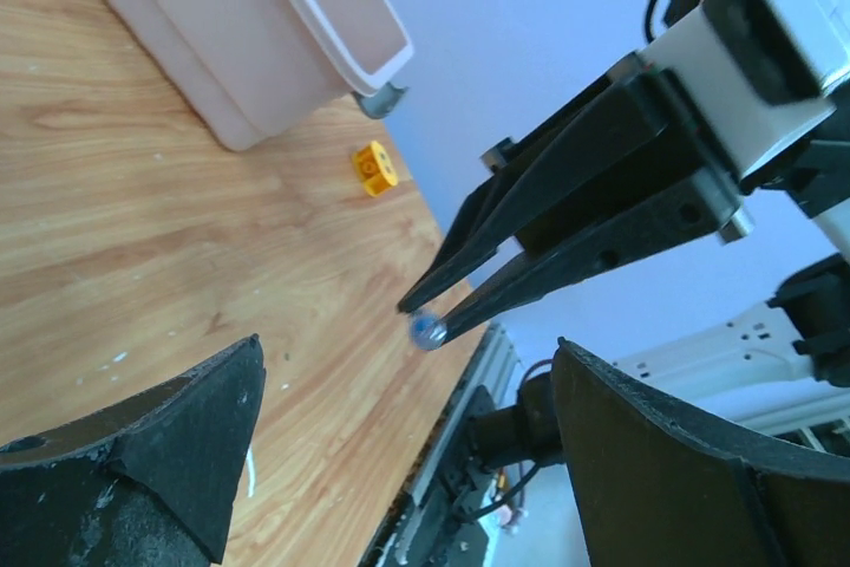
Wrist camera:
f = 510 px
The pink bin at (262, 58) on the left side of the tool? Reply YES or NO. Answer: YES
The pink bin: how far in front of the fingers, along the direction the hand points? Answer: Close to 28.3 cm.
